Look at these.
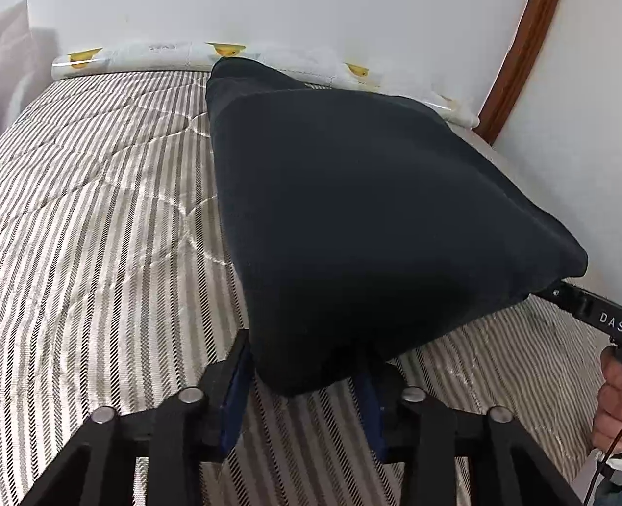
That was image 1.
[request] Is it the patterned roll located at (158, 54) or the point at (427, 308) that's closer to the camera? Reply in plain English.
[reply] I'd say the point at (427, 308).
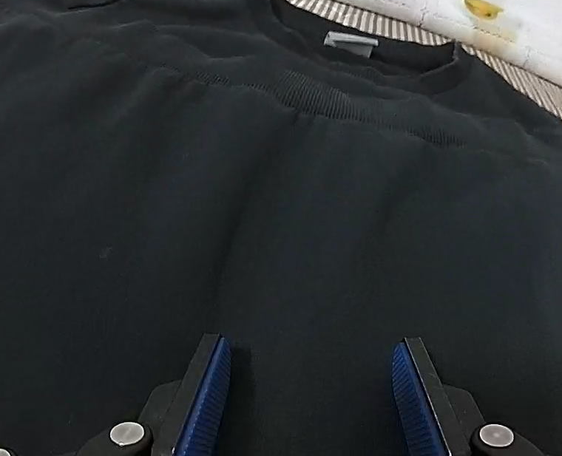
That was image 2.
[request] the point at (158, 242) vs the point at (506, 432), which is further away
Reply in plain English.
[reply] The point at (158, 242), by depth.
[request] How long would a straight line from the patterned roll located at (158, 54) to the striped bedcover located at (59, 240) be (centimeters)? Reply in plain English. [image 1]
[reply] Around 37.1 centimeters, point to point.
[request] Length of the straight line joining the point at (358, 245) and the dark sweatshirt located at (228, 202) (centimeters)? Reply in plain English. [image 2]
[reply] Straight line: 4.8 centimeters.
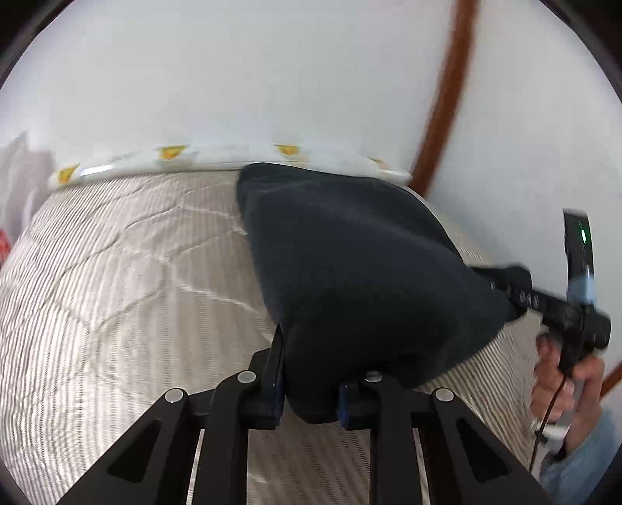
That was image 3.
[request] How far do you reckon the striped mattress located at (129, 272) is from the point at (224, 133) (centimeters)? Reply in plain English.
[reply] 35.9 centimeters or so.
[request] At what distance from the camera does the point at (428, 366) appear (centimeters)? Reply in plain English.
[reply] It's 10.4 centimeters away.
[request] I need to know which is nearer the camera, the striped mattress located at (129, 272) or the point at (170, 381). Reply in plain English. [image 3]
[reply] That would be the point at (170, 381).
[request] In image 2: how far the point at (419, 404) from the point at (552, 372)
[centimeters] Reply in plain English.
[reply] That's roughly 7.6 centimeters.
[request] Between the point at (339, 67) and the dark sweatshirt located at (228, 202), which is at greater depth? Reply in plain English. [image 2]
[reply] The point at (339, 67) is the farther one.
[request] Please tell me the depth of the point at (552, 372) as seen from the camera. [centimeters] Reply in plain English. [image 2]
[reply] The point at (552, 372) sits about 13.3 centimeters away.
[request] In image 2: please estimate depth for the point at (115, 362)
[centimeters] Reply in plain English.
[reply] Somewhere near 11.9 centimeters.
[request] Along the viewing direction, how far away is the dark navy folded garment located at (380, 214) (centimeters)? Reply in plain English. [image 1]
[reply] Depth: 12.8 centimeters.
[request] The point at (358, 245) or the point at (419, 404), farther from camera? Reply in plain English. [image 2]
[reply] The farther one is the point at (358, 245).
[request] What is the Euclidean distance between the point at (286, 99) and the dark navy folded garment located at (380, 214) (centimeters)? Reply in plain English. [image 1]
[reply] approx 10.7 centimeters
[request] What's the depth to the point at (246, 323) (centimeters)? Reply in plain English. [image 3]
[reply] 18.5 centimeters from the camera.
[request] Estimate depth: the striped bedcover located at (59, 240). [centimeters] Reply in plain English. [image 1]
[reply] I'd estimate 14.0 centimeters.
